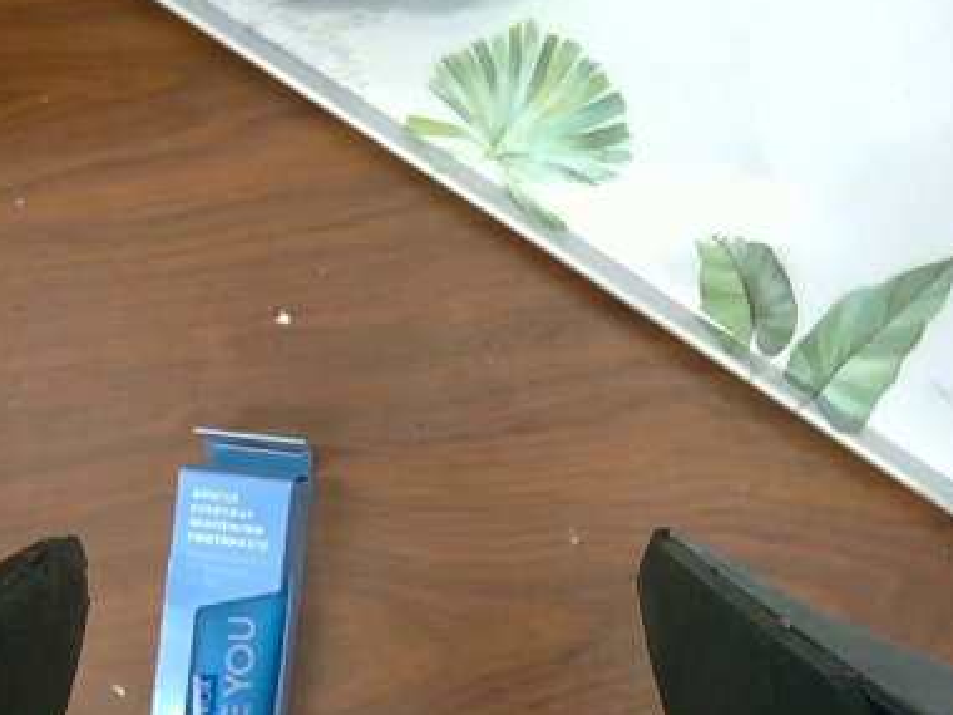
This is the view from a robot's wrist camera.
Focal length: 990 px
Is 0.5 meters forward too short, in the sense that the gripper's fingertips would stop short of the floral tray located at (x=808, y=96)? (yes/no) No
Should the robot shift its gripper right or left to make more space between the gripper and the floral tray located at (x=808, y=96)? left
